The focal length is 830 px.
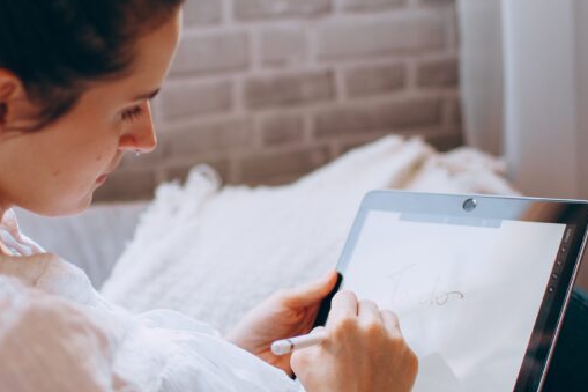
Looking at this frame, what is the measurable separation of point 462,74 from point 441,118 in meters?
0.13

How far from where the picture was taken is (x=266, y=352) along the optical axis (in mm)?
862

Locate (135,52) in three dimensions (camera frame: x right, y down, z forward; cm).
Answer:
(-11, -10, 58)

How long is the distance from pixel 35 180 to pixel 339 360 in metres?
0.28

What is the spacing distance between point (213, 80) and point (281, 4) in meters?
0.20

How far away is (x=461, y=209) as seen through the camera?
0.86 metres

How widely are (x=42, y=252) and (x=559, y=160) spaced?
1.02 m

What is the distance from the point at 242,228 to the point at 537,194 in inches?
21.9

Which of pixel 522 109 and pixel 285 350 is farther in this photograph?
pixel 522 109

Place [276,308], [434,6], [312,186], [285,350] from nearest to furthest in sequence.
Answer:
[285,350]
[276,308]
[312,186]
[434,6]

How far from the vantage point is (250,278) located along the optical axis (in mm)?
1159

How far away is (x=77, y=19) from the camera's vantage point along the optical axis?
21.4 inches

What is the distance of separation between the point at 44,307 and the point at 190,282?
66cm

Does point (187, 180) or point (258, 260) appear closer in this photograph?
point (258, 260)

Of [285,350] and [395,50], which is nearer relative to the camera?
[285,350]

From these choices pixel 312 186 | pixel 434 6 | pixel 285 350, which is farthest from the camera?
pixel 434 6

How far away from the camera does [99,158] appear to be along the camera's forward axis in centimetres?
63

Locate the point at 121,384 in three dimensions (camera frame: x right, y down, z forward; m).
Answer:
(-0.11, 0.13, 0.55)

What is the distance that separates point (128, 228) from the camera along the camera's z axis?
4.53ft

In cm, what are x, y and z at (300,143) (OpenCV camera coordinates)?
(1, -11, 176)

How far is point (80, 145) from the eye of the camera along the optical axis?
610 mm

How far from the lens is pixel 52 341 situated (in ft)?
1.64

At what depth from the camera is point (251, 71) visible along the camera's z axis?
1688 millimetres
